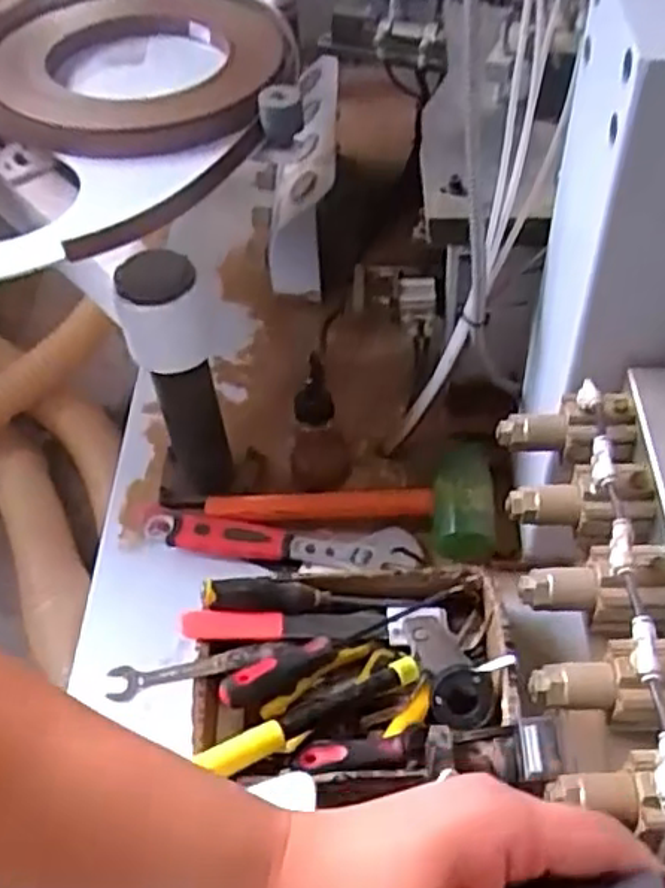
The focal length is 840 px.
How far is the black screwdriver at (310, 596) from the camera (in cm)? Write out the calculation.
Edges: (202, 591), (393, 600)
Real size across the view ~ 18.6 cm
Size in the image = sqrt((393 - 202)**2 + (600 - 591)**2) = 191 px
Distance = focal length * real size / size in the image = 840 * 18.6 / 191 = 81.8 cm
